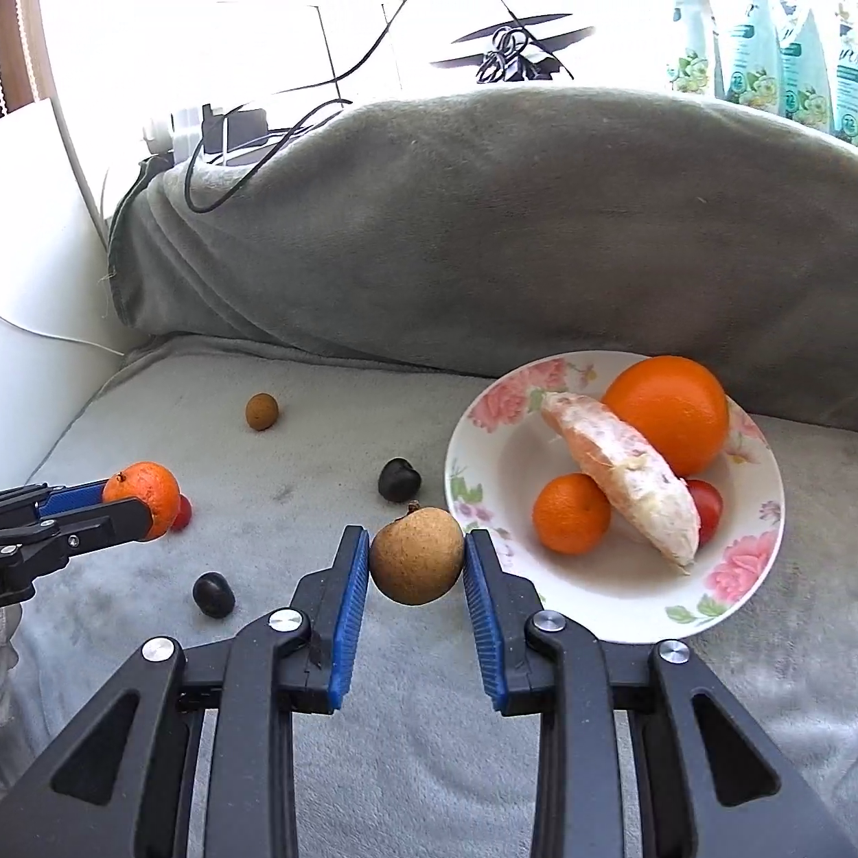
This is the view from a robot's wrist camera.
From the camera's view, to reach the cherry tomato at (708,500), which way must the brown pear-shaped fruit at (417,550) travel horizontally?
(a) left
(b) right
b
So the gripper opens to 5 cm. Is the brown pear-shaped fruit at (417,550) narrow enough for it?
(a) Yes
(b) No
a
